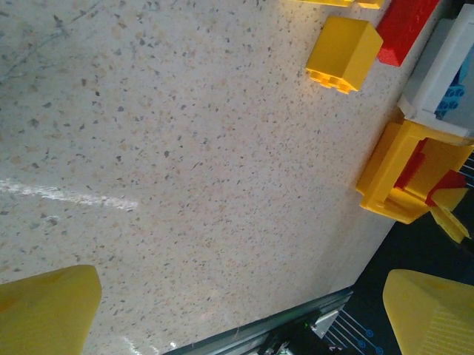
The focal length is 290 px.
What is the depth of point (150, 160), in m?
0.163
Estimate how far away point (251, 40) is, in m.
0.169
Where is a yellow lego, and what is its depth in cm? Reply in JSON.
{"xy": [348, 44], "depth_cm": 19.1}
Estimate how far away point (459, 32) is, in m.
0.287
